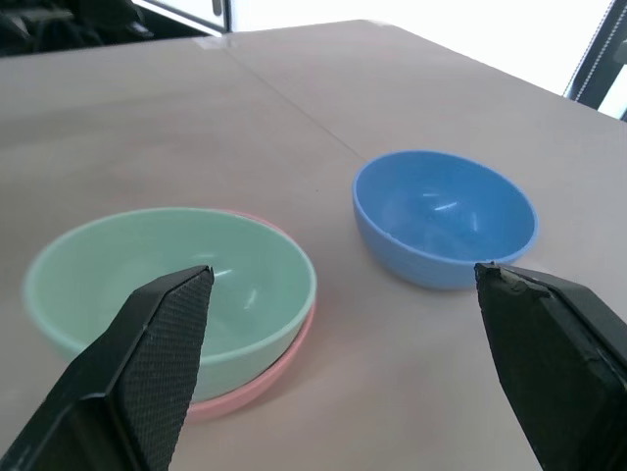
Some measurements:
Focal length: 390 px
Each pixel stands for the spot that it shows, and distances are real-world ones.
Q1. Between pixel (432, 282) and pixel (377, 302), what's the distance?
A1. Approximately 0.041 metres.

Q2. Give me the range from the camera to pixel (365, 189).
A2. Approximately 0.296 metres.

Q3. Guess how far pixel (432, 282) is from the lens.
A3. Approximately 0.267 metres.

Q4. For this image, determine the depth of pixel (377, 302).
A4. Approximately 0.275 metres.

Q5. From the camera, how far is pixel (159, 306)?
A5. Approximately 0.072 metres.

Q6. How far from the camera would you say pixel (450, 205) is?
A6. Approximately 0.332 metres.

Q7. Pixel (159, 306) is how far from pixel (450, 205)?
A7. Approximately 0.303 metres.

